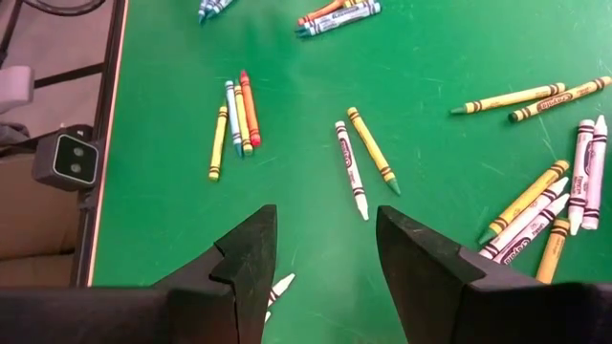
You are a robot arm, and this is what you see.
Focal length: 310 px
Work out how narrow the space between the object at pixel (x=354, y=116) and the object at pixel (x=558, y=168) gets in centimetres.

7

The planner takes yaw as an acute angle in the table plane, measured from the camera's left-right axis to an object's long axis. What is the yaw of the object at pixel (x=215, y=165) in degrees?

88

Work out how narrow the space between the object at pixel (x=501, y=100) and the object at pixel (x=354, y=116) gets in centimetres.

7

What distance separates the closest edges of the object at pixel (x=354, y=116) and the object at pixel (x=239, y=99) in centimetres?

9

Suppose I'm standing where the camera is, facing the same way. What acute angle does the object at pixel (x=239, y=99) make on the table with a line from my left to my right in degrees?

77

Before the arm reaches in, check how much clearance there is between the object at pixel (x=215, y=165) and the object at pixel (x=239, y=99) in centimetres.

1

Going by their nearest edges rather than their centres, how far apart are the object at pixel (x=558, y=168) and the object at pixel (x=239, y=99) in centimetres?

20

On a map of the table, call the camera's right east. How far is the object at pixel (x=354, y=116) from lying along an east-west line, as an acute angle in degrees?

67

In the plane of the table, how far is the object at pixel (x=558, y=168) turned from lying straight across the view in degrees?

40

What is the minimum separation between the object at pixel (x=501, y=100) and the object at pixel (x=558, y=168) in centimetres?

6

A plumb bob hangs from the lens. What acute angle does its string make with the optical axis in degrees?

24

